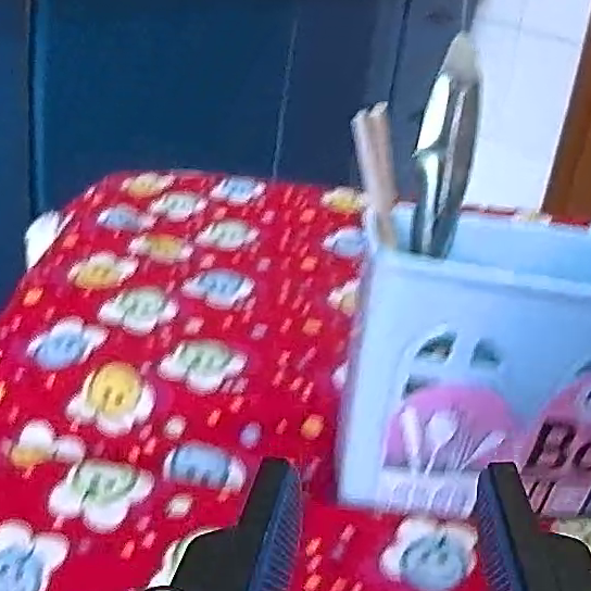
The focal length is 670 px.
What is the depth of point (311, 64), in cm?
105.4
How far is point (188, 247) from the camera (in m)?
0.424
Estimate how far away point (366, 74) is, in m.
1.224
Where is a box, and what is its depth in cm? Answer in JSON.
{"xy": [541, 366], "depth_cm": 24.4}
